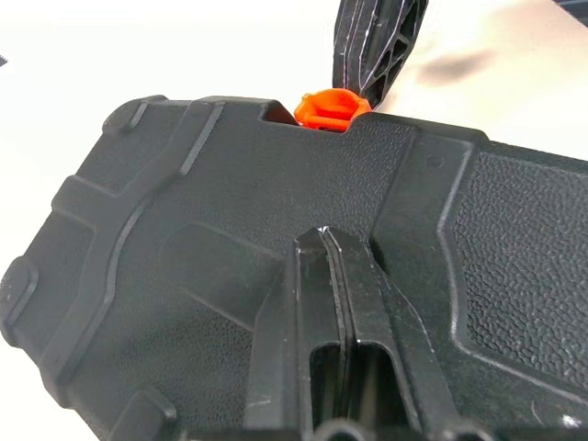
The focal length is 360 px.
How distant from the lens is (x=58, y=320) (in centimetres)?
14.4

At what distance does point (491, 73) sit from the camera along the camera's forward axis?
0.498 feet

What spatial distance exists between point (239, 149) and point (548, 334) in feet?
0.350

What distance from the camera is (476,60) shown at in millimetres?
157

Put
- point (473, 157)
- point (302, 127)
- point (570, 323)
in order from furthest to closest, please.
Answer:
point (302, 127), point (473, 157), point (570, 323)

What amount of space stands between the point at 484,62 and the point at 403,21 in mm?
43

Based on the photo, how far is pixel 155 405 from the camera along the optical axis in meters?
0.103

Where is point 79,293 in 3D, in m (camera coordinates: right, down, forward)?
(-0.086, 0.029, 0.143)

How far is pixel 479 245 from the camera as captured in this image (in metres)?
0.091

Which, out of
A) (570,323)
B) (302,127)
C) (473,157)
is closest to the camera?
(570,323)

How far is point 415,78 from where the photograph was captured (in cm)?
16.6

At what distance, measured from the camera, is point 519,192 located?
9.3cm

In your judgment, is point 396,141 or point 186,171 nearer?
point 396,141

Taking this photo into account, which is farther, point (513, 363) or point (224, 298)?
point (224, 298)

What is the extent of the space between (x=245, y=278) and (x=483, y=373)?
0.065 meters

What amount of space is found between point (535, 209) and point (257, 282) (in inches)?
2.99

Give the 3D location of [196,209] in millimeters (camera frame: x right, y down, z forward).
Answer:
(-35, -4, 129)

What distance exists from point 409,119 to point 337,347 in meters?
0.078

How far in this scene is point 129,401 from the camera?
0.110 meters

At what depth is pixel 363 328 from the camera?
0.060 meters

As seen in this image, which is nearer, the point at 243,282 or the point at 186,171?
the point at 243,282

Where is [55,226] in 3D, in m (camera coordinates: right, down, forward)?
(-0.115, 0.003, 0.173)
